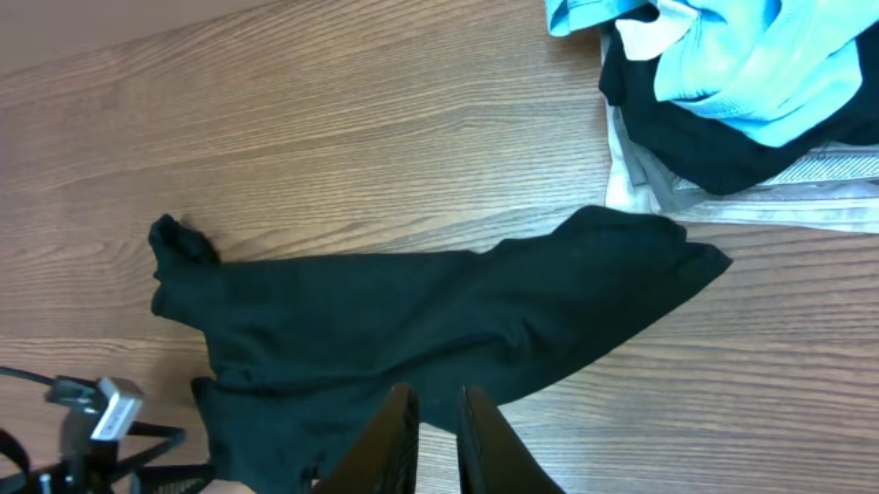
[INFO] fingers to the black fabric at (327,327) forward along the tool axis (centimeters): 30.5
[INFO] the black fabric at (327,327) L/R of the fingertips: left
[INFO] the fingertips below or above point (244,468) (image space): above
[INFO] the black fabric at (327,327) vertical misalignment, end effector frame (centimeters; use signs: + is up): -19.3
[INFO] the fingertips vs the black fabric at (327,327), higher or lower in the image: lower
